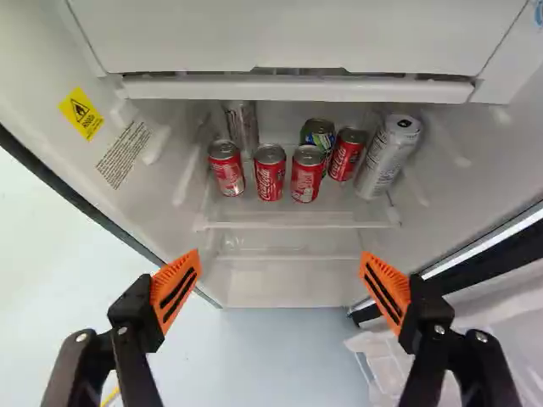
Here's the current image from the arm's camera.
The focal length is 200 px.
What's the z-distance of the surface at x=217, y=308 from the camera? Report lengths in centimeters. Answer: The depth is 64.5 cm.
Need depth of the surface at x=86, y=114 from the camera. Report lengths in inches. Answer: That's 6.5 in.
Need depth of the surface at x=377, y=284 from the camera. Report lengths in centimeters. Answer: Depth: 15.1 cm.
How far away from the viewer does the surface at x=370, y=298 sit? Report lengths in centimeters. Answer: The surface at x=370, y=298 sits about 54.8 cm away.
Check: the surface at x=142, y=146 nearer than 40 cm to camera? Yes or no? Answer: Yes
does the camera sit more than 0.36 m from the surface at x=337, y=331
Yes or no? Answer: Yes
